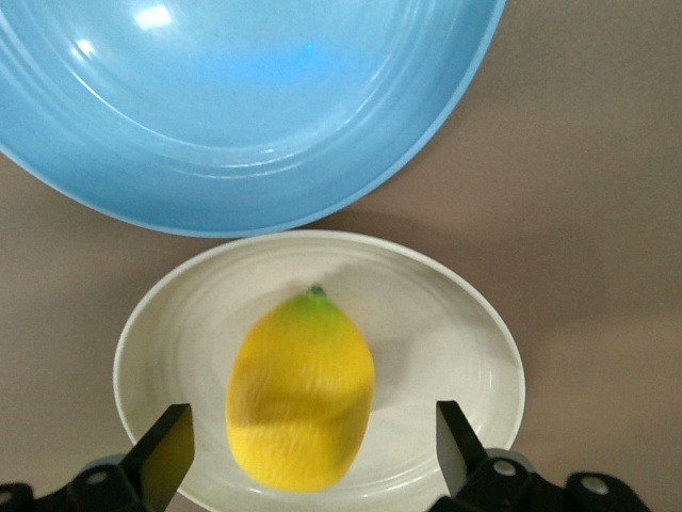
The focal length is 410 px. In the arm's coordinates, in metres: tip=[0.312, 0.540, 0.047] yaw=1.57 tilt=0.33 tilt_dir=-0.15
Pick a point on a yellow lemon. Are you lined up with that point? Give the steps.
Yellow lemon: at (301, 396)
Spot straight below the gripper: (316, 407)
Error right in the image ≈ -0.006 m
Error up in the image ≈ 0.006 m
Image right, in the arm's axes = (cos(yaw), sin(yaw)) = (cos(1.57), sin(1.57)) = (0.001, 1.000)
Image up, in the arm's axes = (-sin(yaw), cos(yaw)) = (-1.000, 0.001)
Move = error right * image right + error up * image up = -0.006 * (0.001, 1.000) + 0.006 * (-1.000, 0.001) = (-0.006, -0.006) m
New position = tip + move = (0.312, 0.540) + (-0.006, -0.006) = (0.306, 0.534) m
Length of the move = sqrt((-0.006)^2 + (-0.006)^2) = 0.008 m
Lined up (within 0.02 m)? 0.008 < 0.02, so yes
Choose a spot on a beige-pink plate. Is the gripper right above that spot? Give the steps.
Beige-pink plate: at (458, 332)
Spot straight below the gripper: (316, 407)
Error right in the image ≈ 0.063 m
Error up in the image ≈ 0.012 m
Image right, in the arm's axes = (cos(yaw), sin(yaw)) = (cos(1.57), sin(1.57)) = (0.001, 1.000)
Image up, in the arm's axes = (-sin(yaw), cos(yaw)) = (-1.000, 0.001)
Move = error right * image right + error up * image up = 0.063 * (0.001, 1.000) + 0.012 * (-1.000, 0.001) = (-0.012, 0.063) m
New position = tip + move = (0.312, 0.540) + (-0.012, 0.063) = (0.300, 0.603) m
Length of the move = sqrt((-0.012)^2 + 0.063^2) = 0.064 m
Lined up (within 0.02 m)? 0.064 >= 0.02, so no
